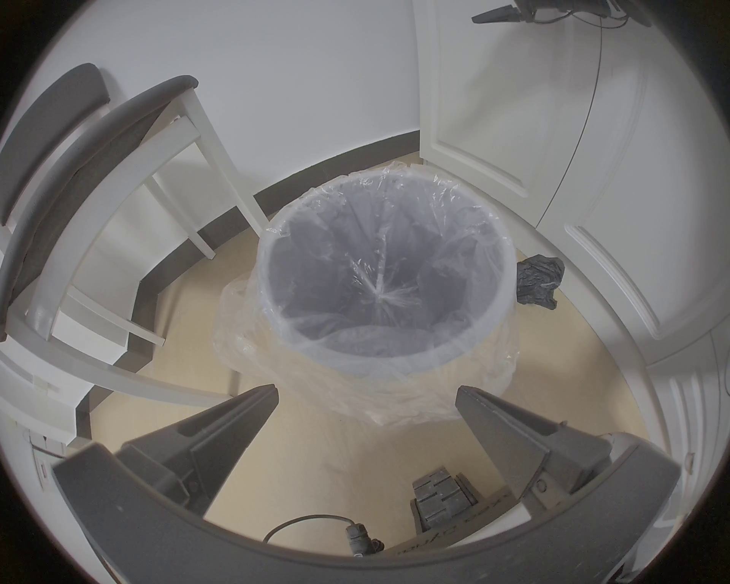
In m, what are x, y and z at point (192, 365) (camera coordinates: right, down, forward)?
(-0.445, 0.189, 0.390)

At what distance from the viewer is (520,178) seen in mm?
302

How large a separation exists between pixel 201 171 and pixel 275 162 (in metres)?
0.228

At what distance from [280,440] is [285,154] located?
0.740 meters

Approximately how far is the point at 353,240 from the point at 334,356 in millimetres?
187

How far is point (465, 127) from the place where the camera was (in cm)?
33.6

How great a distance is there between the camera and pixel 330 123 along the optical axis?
19.92 inches

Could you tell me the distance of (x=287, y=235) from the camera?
199mm

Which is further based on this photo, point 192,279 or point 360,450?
point 192,279

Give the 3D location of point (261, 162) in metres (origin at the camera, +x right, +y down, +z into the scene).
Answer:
(-0.317, -0.398, 0.494)

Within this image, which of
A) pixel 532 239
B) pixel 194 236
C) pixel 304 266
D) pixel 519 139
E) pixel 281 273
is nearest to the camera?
pixel 281 273

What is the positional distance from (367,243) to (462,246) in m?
0.132

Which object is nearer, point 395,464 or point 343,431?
point 395,464

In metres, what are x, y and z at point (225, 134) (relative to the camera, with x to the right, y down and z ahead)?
(-0.384, -0.433, 0.378)

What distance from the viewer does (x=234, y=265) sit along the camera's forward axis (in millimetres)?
534

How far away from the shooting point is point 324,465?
0.845ft

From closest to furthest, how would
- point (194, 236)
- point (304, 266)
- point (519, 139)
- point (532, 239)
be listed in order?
point (304, 266) < point (519, 139) < point (532, 239) < point (194, 236)

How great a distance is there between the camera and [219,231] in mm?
563

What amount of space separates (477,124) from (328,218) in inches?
15.67

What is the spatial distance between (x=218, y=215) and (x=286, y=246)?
1.824 ft

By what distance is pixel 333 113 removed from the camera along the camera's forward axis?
0.486 m

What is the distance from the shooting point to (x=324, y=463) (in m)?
0.260
